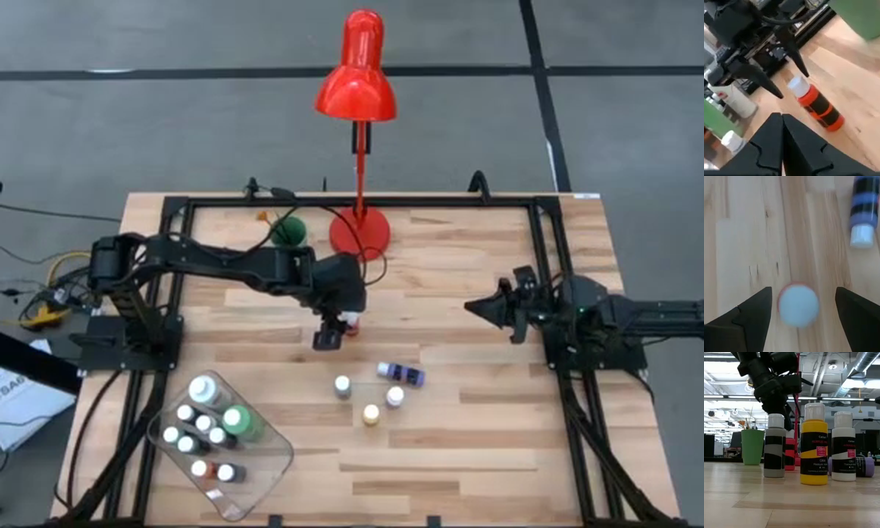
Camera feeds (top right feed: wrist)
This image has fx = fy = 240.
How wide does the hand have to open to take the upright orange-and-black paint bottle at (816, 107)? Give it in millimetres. approximately 32 mm
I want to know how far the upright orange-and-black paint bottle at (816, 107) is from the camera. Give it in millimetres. approximately 336 mm
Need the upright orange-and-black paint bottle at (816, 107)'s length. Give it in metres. approximately 0.103 m
